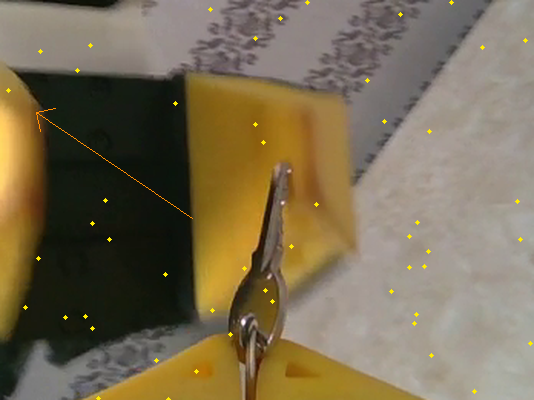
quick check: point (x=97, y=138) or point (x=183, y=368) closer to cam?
Point (x=183, y=368)
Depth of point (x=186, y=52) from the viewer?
69.1 centimeters
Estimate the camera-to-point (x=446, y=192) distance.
57.7 centimeters
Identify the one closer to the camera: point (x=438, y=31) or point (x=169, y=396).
Point (x=169, y=396)
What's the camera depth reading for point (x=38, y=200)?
8.1 centimeters
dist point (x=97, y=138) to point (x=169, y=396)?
9.6 centimeters
